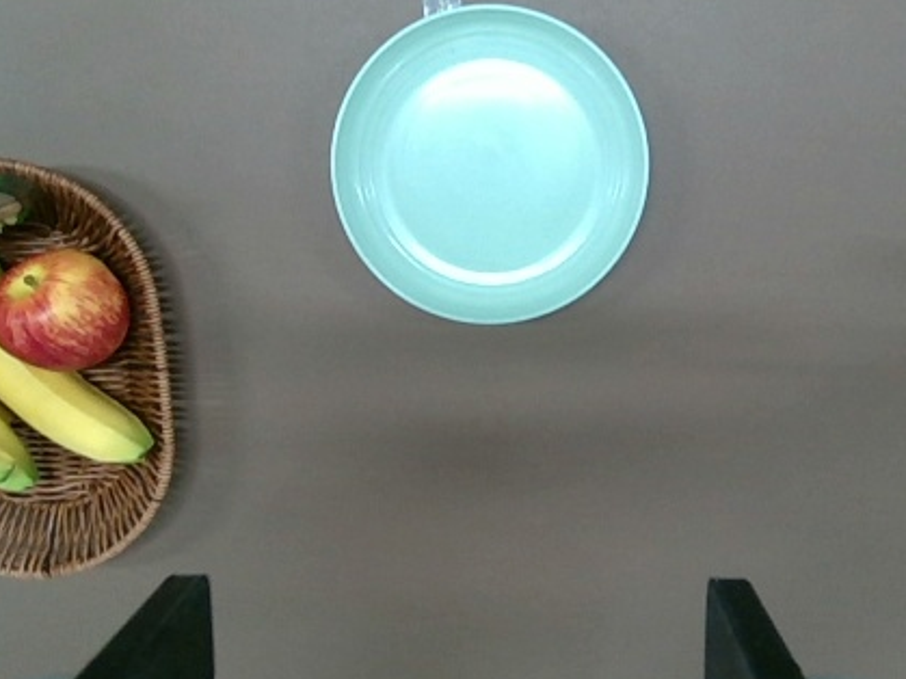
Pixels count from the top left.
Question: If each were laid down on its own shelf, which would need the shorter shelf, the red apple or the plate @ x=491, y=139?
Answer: the red apple

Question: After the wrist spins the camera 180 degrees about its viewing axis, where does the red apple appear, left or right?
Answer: right

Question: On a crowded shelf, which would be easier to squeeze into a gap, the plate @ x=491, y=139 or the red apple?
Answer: the red apple

